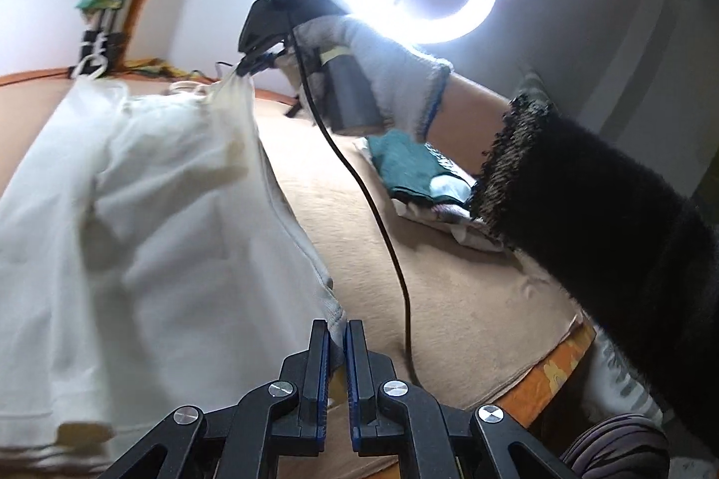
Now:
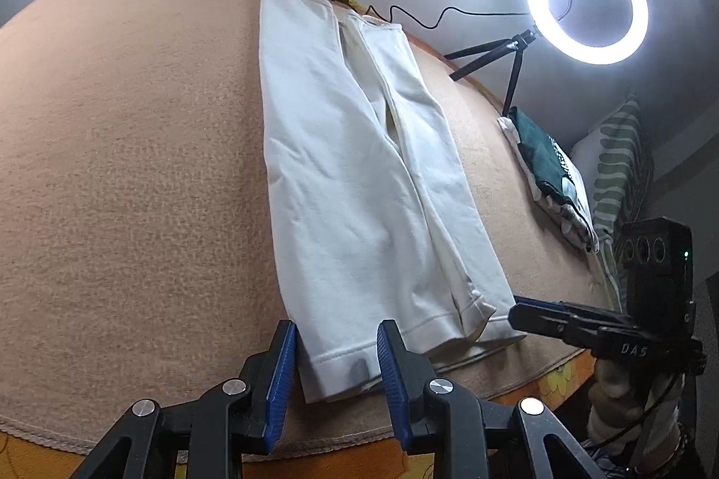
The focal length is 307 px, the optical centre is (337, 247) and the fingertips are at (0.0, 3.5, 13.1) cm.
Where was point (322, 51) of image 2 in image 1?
[84, 138]
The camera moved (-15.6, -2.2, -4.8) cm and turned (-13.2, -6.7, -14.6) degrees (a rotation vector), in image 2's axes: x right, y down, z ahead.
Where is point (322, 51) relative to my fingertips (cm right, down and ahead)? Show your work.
In image 1: (84, 138)
Lens distortion: too large to triangulate
Depth ~ 22.0 cm
Right of the camera ~ -1.3 cm
Down from the camera ~ -16.5 cm
From the fingertips = (right, down, depth) - fingertips = (-1.3, -16.5, 22.0) - (0.0, 3.5, 13.1) = (-1.3, -20.0, 8.9) cm
Between the fingers? no
